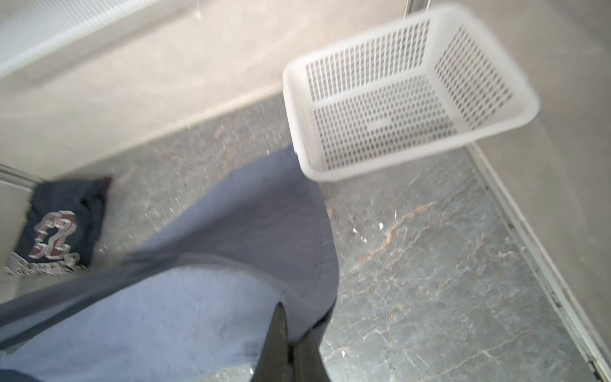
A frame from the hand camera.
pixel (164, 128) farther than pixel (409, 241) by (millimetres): 235
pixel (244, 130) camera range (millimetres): 548
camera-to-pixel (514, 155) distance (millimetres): 370
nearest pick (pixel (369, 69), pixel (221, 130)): pixel (369, 69)
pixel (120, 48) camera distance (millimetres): 432
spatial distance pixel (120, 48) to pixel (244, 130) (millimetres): 280
